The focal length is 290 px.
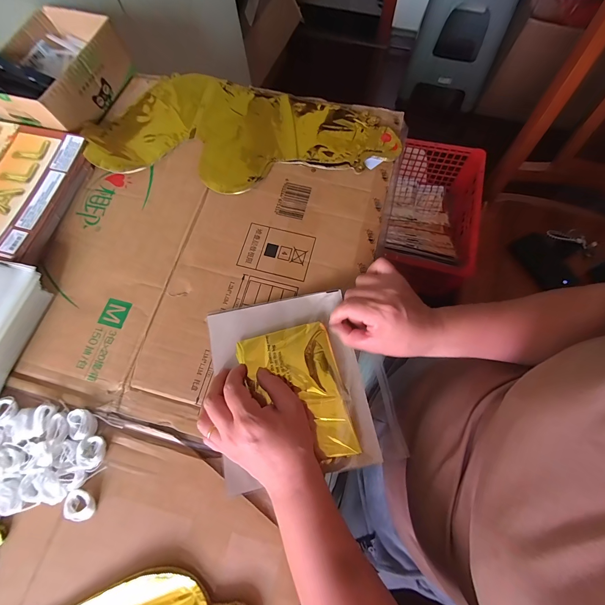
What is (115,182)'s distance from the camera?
0.425m

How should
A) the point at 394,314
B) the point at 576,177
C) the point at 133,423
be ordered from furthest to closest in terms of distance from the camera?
the point at 576,177
the point at 133,423
the point at 394,314

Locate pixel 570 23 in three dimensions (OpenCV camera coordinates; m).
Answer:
(1.119, -1.161, 1.201)

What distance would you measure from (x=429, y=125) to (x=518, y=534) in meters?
2.011

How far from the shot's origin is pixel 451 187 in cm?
85.4

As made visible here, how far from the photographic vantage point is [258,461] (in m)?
0.265

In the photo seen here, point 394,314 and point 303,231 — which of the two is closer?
point 394,314

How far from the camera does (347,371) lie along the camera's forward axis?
329mm

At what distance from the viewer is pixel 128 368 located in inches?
13.27

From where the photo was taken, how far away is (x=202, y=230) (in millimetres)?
386

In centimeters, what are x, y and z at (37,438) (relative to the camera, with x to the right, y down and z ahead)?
(-28.7, 14.7, 31.1)

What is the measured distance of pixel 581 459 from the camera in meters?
0.168

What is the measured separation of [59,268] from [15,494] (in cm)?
25.9

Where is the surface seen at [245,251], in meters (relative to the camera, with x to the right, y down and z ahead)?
(-0.075, -0.068, 0.379)

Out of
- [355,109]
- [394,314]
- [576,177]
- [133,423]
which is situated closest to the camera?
[394,314]

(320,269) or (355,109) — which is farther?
(355,109)

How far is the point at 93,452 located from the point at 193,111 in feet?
1.576

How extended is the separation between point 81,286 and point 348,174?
0.392 meters

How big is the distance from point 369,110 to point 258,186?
22.1 cm

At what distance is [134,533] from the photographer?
288mm

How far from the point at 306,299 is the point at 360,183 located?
195 mm

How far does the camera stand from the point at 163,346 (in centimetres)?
34.3

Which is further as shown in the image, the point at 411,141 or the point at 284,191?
the point at 411,141
